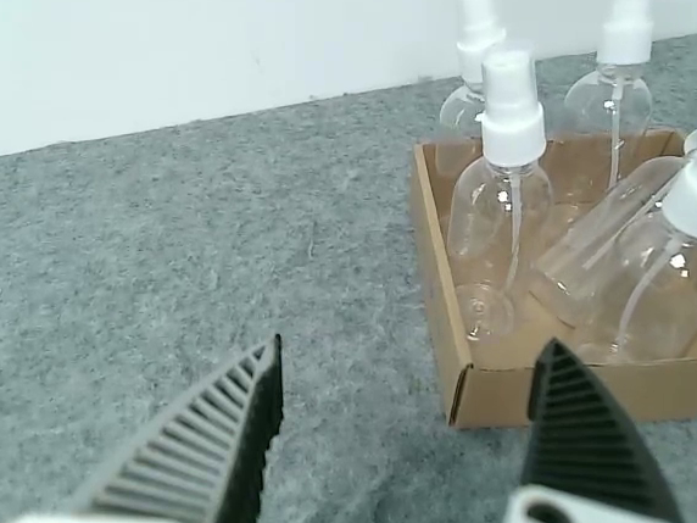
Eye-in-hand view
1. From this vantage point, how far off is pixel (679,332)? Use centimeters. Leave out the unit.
27.2
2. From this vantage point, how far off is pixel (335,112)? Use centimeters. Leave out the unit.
52.2
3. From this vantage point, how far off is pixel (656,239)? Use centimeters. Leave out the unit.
25.3
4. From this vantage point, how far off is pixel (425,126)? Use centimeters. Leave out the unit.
49.6
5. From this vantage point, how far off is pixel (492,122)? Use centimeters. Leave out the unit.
24.4
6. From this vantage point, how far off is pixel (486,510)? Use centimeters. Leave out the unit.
26.0
